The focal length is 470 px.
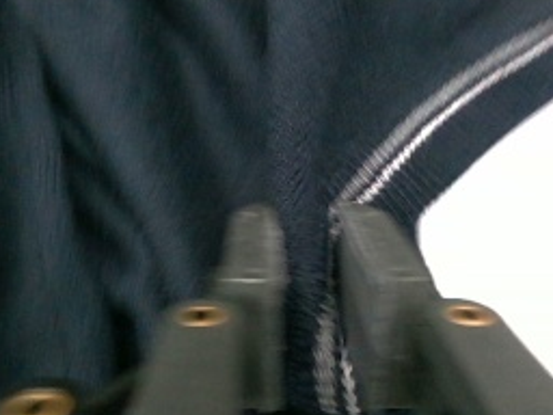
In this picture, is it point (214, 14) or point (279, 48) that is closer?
point (279, 48)

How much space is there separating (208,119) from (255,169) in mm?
25

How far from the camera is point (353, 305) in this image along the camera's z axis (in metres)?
0.086

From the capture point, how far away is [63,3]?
16.3cm

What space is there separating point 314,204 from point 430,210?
4.0 cm

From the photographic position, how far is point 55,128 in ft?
0.487

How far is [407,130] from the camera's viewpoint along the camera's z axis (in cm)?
12.3

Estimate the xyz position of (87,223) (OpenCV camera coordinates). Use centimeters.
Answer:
(-5.6, 0.5, 13.7)

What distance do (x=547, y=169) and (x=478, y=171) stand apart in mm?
22

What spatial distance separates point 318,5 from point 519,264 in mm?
93

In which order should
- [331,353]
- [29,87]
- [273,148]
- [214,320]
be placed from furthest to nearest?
[29,87] → [273,148] → [331,353] → [214,320]

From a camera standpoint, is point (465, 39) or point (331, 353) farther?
point (465, 39)

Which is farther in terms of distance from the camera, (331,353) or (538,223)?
(538,223)

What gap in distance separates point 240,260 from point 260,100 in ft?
0.238

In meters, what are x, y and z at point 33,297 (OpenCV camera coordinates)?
(-0.064, 0.023, 0.121)

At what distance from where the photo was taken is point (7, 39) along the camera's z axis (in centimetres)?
15.8

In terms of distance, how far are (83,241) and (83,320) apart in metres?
0.026

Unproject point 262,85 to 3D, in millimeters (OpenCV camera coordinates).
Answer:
(-4, -38, 145)

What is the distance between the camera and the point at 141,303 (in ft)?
0.396

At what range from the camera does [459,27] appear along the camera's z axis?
0.150 metres

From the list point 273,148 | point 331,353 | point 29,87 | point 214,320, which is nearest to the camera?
point 214,320

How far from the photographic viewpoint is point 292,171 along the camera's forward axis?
112mm

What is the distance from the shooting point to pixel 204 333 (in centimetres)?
6.6
